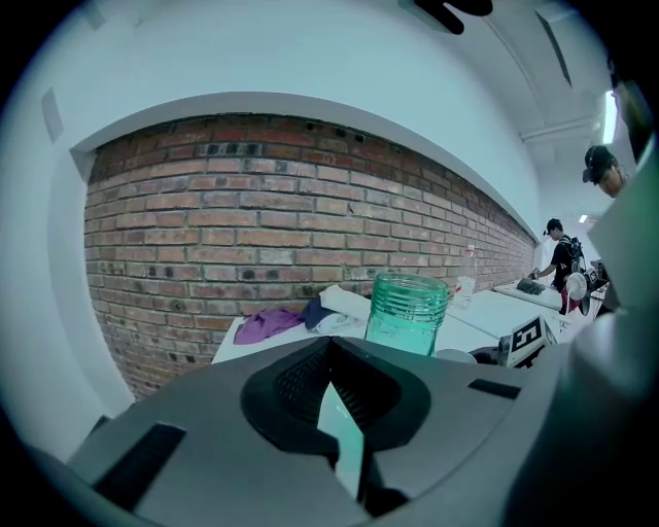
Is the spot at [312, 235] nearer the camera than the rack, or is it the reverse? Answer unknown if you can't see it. unknown
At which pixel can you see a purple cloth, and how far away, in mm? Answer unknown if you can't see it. [269, 323], 408 millimeters
